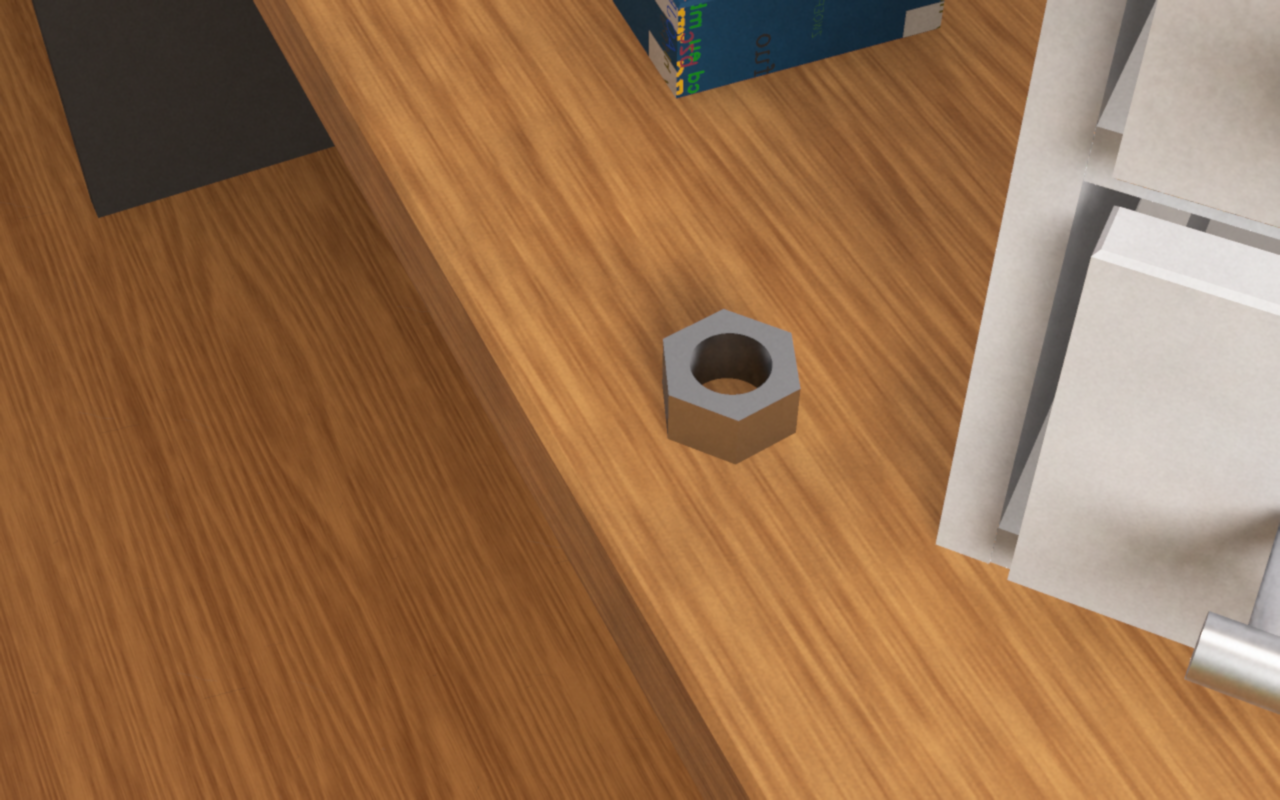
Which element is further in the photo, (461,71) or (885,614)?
(461,71)

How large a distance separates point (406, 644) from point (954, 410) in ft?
2.44

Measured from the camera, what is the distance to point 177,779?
40.28 inches

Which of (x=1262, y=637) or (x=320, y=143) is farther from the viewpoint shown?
(x=320, y=143)

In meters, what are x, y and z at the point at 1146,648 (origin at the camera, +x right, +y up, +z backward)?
(0.092, -0.045, -0.342)

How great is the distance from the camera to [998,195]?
421mm

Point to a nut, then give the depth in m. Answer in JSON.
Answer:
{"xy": [731, 358], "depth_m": 0.380}

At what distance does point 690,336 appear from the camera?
0.37 metres

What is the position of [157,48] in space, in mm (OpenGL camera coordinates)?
(-317, 231, -1235)

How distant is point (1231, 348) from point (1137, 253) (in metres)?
0.02

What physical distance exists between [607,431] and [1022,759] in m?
0.10

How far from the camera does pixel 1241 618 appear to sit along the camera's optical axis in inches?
12.45

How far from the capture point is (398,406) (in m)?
1.20

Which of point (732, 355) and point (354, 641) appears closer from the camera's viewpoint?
point (732, 355)

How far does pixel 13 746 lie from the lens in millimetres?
1036

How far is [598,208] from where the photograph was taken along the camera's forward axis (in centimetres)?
41.7

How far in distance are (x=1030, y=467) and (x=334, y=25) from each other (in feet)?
0.69

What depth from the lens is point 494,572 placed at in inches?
43.87
